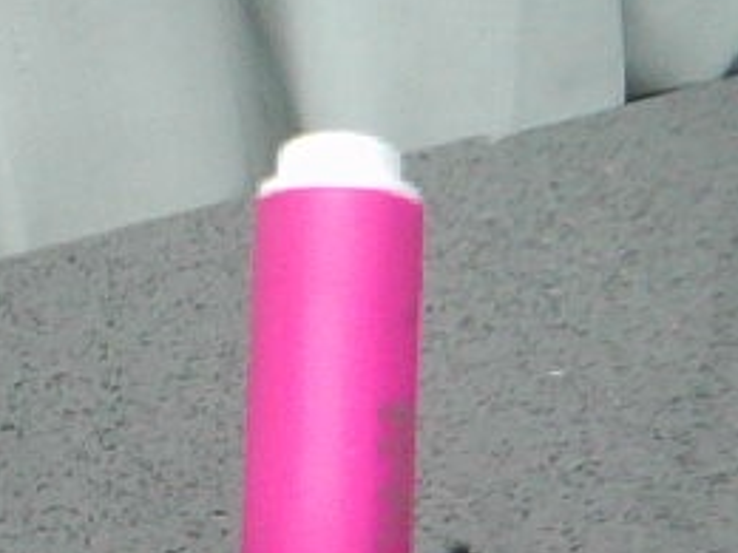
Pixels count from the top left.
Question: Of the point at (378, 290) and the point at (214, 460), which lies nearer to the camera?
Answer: Pretty sure it's the point at (378, 290).

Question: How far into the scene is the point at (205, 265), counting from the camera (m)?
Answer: Roughly 0.441m from the viewpoint.

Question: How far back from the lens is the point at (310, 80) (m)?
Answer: That's 0.475m.

